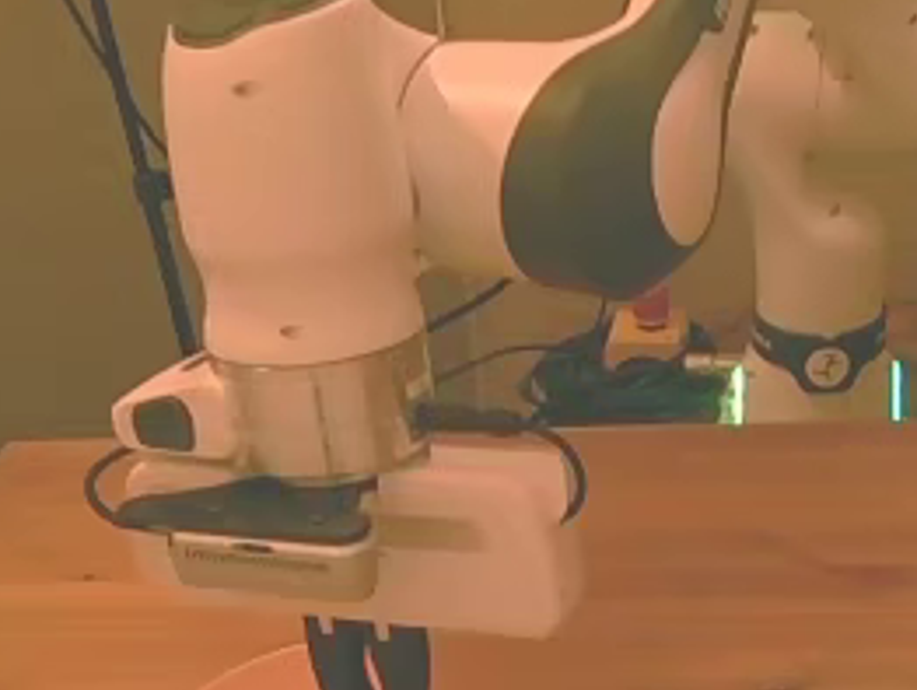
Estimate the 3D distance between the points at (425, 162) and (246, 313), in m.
0.094
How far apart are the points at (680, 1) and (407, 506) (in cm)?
22.7
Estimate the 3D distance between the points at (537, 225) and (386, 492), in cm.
12.3
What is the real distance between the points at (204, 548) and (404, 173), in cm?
19.0
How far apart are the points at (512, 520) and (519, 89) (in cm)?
16.5
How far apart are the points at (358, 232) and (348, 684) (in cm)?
21.3
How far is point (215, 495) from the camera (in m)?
0.592
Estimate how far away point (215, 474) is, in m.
0.570
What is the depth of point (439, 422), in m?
0.553
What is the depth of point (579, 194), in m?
0.512
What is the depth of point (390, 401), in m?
0.538
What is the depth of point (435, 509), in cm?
56.0
